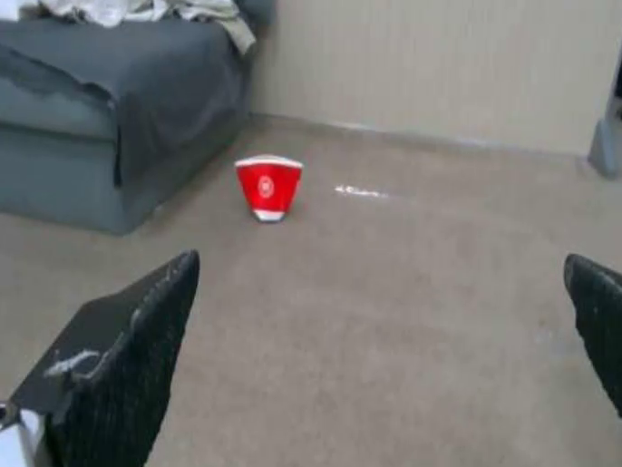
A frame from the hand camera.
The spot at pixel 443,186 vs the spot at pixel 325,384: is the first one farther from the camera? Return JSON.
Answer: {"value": true}
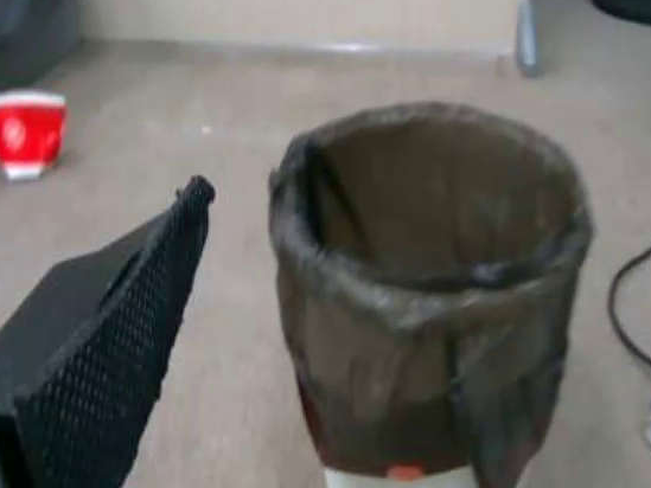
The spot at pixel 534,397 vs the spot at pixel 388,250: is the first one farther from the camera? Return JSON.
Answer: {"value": false}
